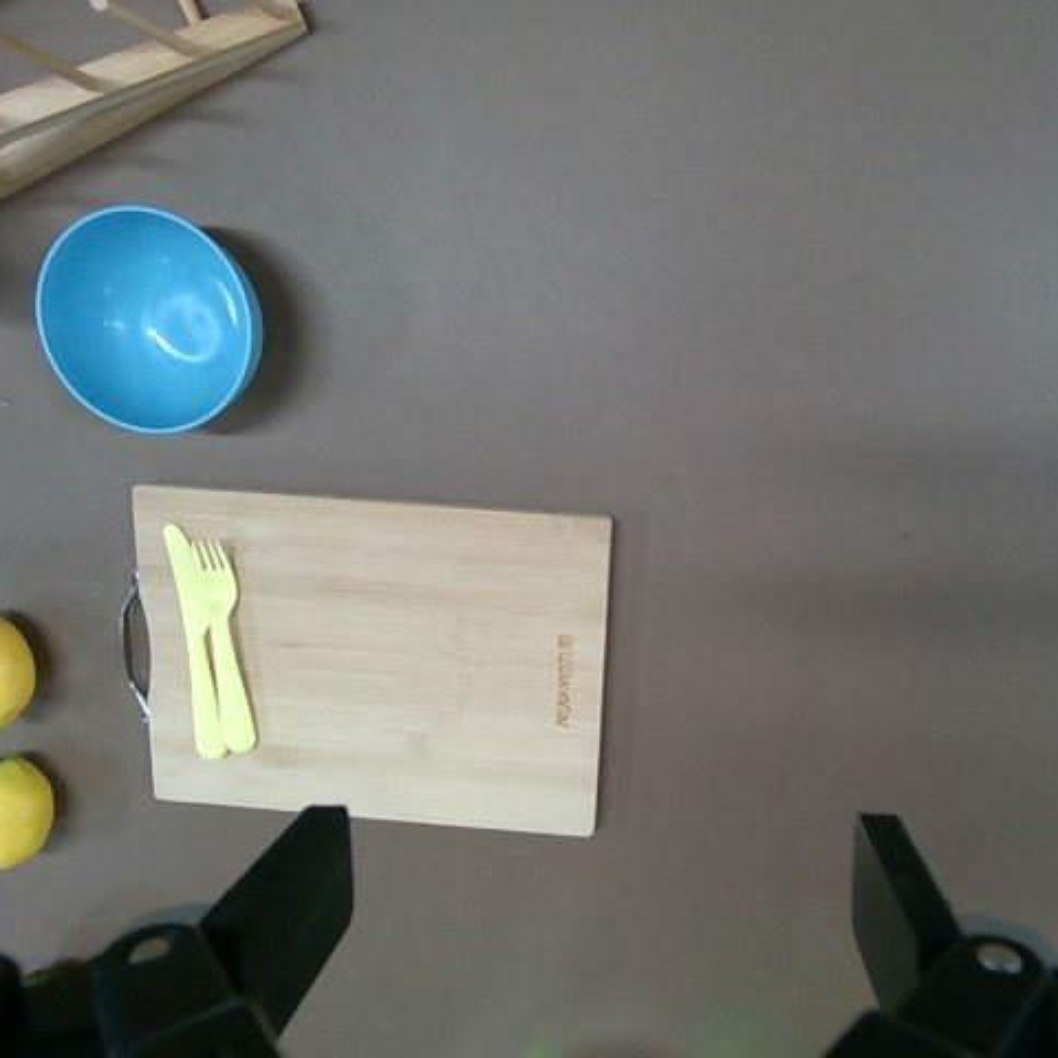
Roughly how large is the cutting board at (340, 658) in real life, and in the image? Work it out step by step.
True size ≈ 32.5 cm
Opposite edges: (151, 646), (602, 676)
Size in pixels = √((602 - 151)² + (676 - 646)²) = 452 px
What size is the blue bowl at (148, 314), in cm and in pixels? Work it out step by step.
True size ≈ 13.2 cm
Opposite edges: (73, 392), (219, 246)
Size in pixels = √((219 - 73)² + (392 - 246)²) = 206 px
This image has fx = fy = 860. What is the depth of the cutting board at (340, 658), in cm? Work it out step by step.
Distance from the camera = focal length × true size / size in pixels = 860 × 32.5 / 452 = 61.8 cm
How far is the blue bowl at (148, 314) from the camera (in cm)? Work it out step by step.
Distance from the camera = focal length × true size / size in pixels = 860 × 13.2 / 206 = 55.1 cm
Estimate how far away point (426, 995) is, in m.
0.672
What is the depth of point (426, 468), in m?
0.584
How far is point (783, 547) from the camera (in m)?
0.588
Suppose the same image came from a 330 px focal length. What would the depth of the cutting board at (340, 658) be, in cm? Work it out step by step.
Distance from the camera = focal length × true size / size in pixels = 330 × 32.5 / 452 = 23.7 cm
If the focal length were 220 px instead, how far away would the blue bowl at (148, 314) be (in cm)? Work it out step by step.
Distance from the camera = focal length × true size / size in pixels = 220 × 13.2 / 206 = 14.1 cm
